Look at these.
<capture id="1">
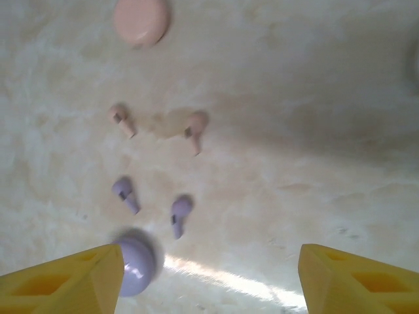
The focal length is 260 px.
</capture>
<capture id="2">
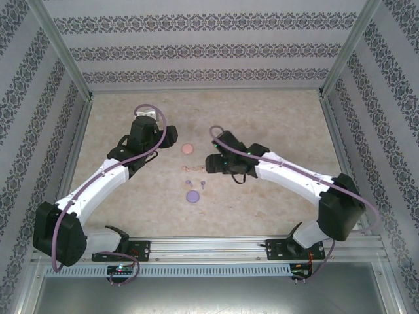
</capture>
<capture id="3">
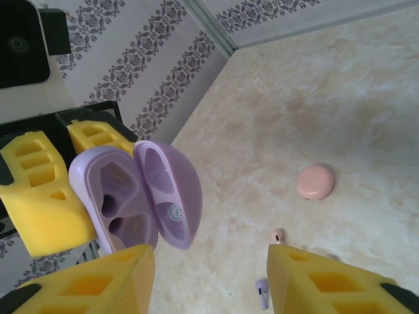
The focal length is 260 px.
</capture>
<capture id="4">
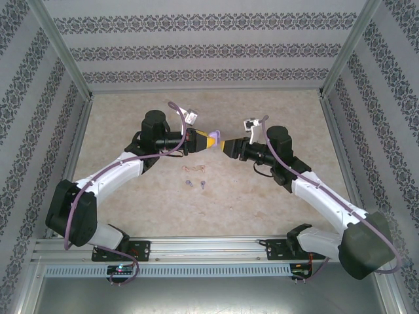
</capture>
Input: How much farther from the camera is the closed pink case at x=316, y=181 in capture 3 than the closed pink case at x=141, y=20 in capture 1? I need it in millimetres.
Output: 122
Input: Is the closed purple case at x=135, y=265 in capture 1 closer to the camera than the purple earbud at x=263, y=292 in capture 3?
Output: yes
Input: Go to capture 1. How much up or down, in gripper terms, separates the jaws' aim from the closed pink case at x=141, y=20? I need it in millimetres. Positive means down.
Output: -84
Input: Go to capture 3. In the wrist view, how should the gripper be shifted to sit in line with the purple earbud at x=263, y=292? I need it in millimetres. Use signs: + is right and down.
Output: [67, 214]
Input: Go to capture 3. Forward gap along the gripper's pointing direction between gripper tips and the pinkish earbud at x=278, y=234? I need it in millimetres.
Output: 194
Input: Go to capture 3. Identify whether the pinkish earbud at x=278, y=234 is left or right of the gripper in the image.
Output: right
